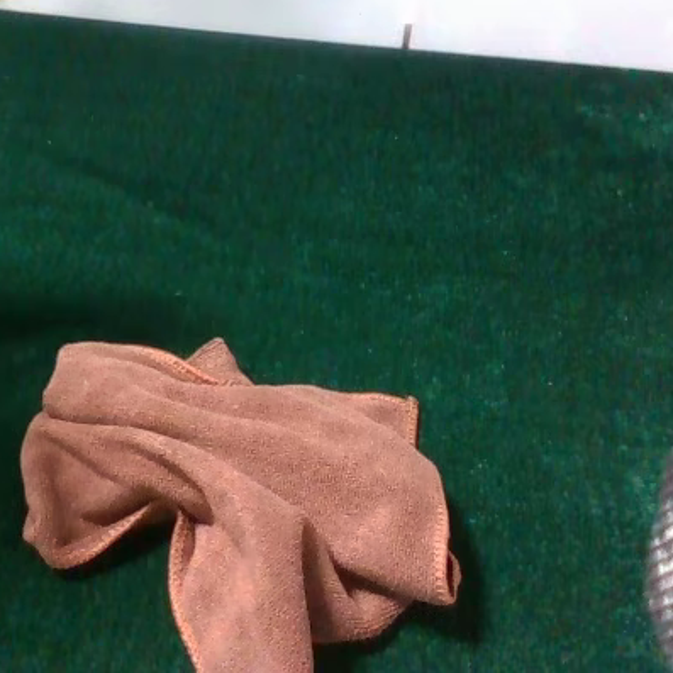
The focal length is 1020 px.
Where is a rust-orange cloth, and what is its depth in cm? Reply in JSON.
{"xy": [239, 494], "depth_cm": 40.5}
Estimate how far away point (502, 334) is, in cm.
50.3
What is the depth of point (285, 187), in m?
0.587
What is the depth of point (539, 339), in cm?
49.9
